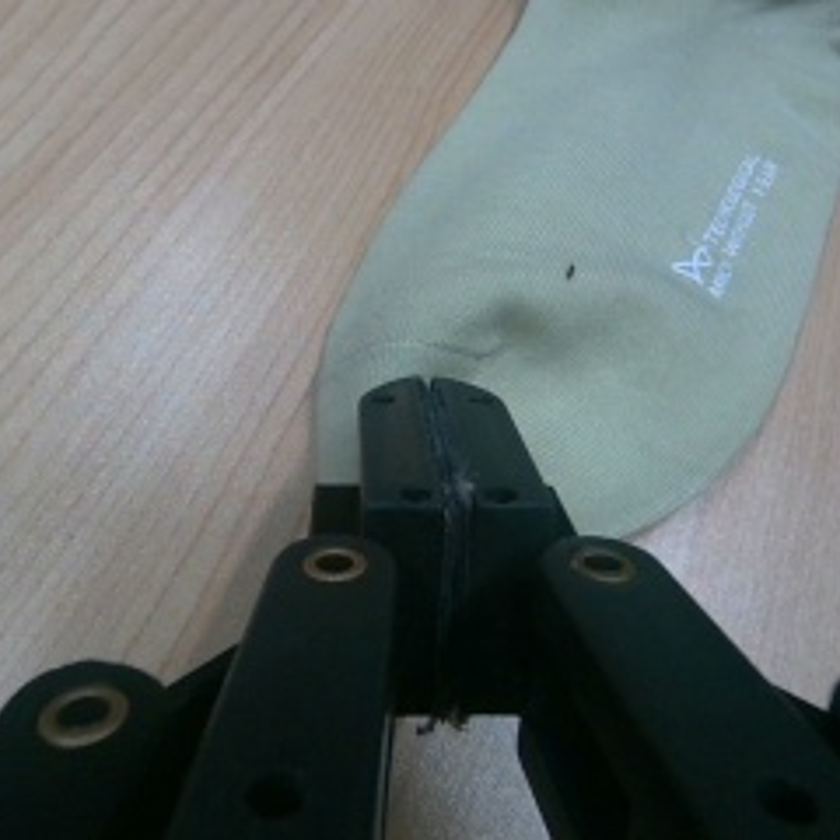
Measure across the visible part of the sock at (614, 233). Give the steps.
Real size ~ 7.4 cm
Edges: (438, 144), (797, 326)
Apparent size = sqrt((797 - 438)**2 + (326 - 144)**2) = 402 px
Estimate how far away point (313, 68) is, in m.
0.160
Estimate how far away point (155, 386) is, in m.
0.119
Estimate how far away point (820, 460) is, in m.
0.123
